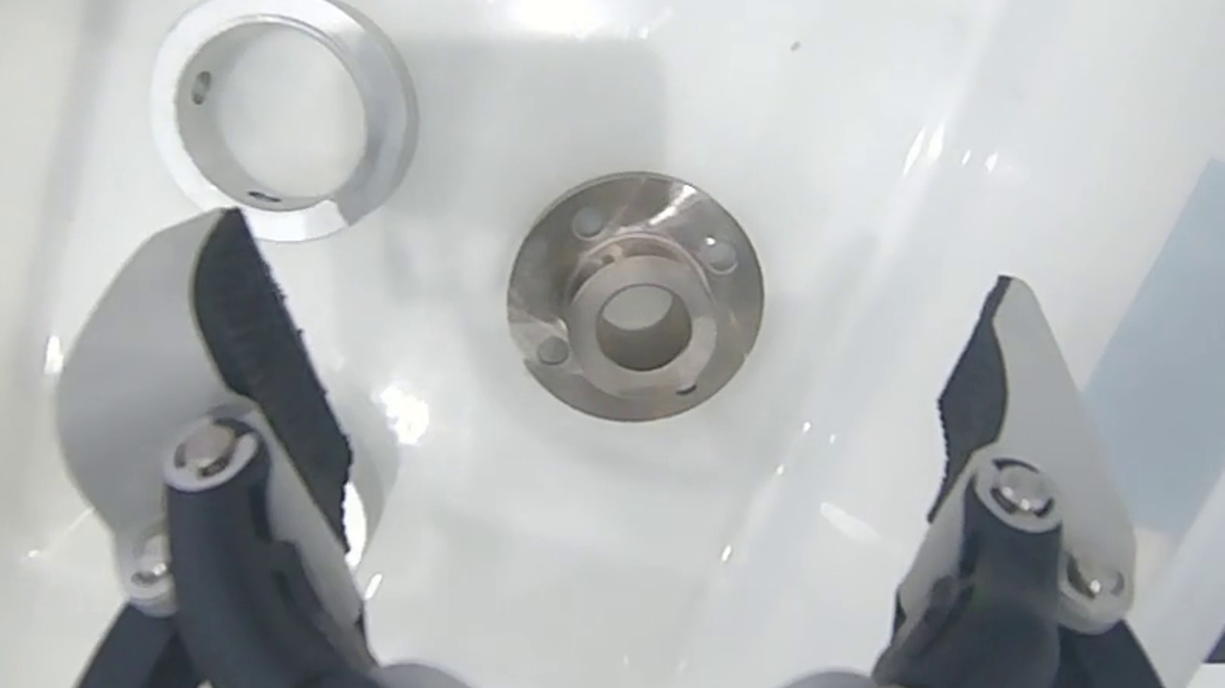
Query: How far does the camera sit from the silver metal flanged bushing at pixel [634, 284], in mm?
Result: 149 millimeters
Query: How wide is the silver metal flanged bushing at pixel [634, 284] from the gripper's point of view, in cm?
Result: 5 centimeters
